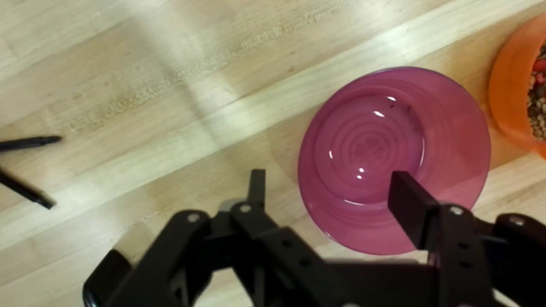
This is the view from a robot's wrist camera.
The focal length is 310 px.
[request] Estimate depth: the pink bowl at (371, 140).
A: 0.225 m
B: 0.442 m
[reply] A
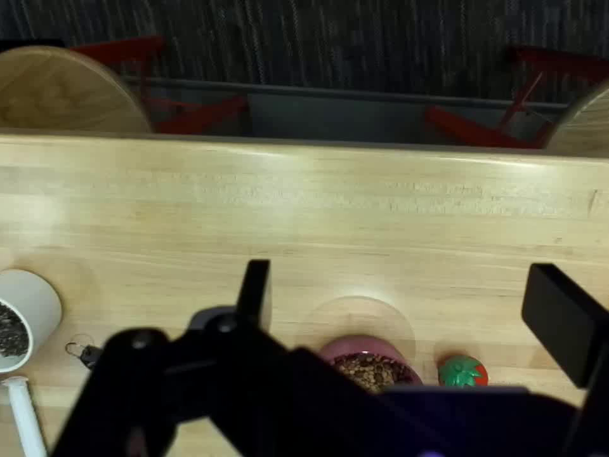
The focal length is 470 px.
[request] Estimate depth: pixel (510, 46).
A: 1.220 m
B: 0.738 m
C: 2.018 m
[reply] A
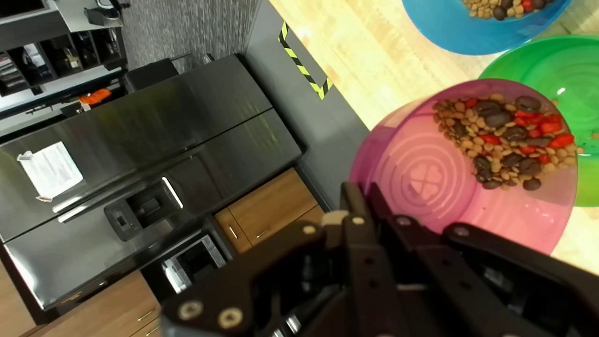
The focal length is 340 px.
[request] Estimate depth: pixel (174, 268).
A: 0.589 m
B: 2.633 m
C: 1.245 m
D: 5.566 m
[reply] B
